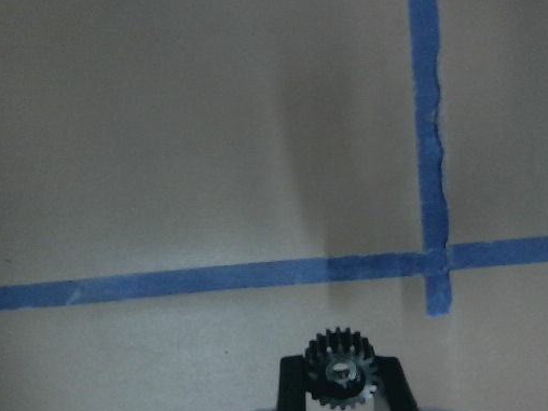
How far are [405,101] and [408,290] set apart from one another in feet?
0.230

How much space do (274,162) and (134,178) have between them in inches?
2.07

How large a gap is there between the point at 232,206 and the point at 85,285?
0.218 feet

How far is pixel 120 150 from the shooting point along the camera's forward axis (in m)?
0.188

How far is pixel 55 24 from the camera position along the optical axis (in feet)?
0.593

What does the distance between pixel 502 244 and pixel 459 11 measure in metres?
0.084

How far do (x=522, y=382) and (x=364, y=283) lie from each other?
7.5 cm

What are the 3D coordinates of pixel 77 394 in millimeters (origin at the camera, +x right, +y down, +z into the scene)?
(-81, 78, 210)

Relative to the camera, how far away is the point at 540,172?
174 mm

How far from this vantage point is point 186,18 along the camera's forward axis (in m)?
0.176

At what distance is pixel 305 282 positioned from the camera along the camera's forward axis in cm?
19.1

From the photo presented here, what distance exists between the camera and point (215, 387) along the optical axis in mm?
204

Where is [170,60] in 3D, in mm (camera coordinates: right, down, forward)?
(-36, -51, 179)

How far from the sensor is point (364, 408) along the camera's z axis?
0.654 feet

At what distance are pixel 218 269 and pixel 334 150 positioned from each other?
0.207 ft

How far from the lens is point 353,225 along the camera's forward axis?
0.606 feet

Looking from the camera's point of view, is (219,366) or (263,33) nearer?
(263,33)

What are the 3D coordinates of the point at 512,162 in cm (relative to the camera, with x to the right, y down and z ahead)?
(8.5, -1.5, 17.4)

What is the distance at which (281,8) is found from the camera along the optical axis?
0.172m

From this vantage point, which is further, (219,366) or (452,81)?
(219,366)
